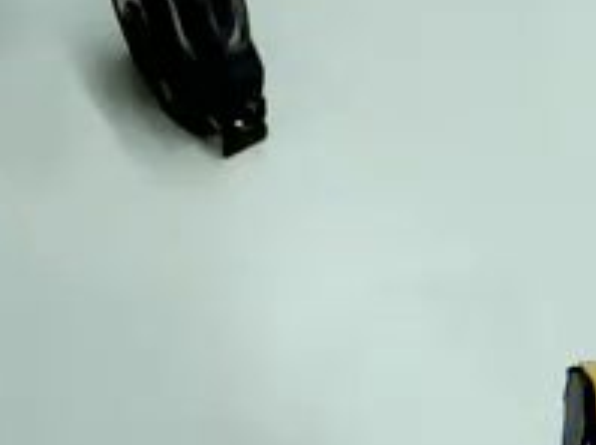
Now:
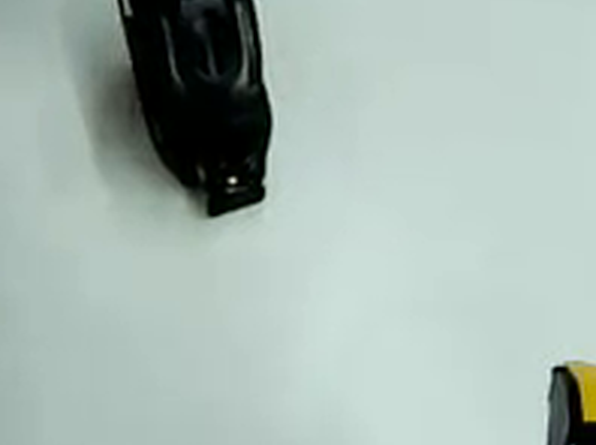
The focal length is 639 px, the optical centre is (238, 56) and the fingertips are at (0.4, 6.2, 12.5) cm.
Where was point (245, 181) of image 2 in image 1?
[249, 123]
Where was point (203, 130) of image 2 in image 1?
[208, 86]
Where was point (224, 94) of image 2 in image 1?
[221, 51]
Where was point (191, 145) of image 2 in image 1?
[199, 101]
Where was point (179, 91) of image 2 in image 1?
[186, 52]
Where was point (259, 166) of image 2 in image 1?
[259, 108]
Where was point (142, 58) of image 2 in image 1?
[147, 30]
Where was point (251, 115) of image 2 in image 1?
[245, 68]
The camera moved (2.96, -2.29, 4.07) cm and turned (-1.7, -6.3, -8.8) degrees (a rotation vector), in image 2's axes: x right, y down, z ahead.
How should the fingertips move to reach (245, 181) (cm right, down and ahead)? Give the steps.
Same point in image 1: (249, 123)
Lens distortion: small
Without the rotation = (249, 123) rotated by (1.7, 6.3, 8.8) degrees = (310, 111)
Shift in y = 111 - 181 = -70 px
Pixels from centre = 111 - 56 = 55 px
Depth = (focal length * move down - pixels from centre * move ahead) / shift = (639 * (-2.29) - 55 * 4.07) / (-70) = (-1463.31 - 223.85) / (-70) = -1687.16 / (-70) = 24.1 cm
Right of the camera = (x - centre x) * depth / focal length = (245 - 238) * 24.1 / 639 = 0.3 cm
Down from the camera = (y - centre y) * depth / focal length = (181 - 56) * 24.1 / 639 = 4.7 cm
Offset = (right, down, depth) - fingertips = (0.3, 4.7, 24.1) - (0.4, 6.2, 12.5) = (-0.1, -1.5, 11.6) cm
Between the fingers? no
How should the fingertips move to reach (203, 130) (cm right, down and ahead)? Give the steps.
Same point in image 1: (208, 86)
Lens distortion: small
Without the rotation = (208, 86) rotated by (1.7, 6.3, 8.8) degrees = (275, 68)
Shift in x = 275 - 203 = 72 px
Pixels from centre = 275 - 238 = 37 px
Depth = (focal length * move right - pixels from centre * move ahead) / shift = (639 * 2.96 - 37 * 4.07) / 72 = (1891.44 - 150.59) / 72 = 1740.85 / 72 = 24.2 cm
Right of the camera = (x - centre x) * depth / focal length = (203 - 238) * 24.2 / 639 = -1.3 cm
Down from the camera = (y - centre y) * depth / focal length = (130 - 56) * 24.2 / 639 = 2.8 cm
Offset = (right, down, depth) - fingertips = (-1.3, 2.8, 24.2) - (0.4, 6.2, 12.5) = (-1.7, -3.4, 11.7) cm
Between the fingers? no
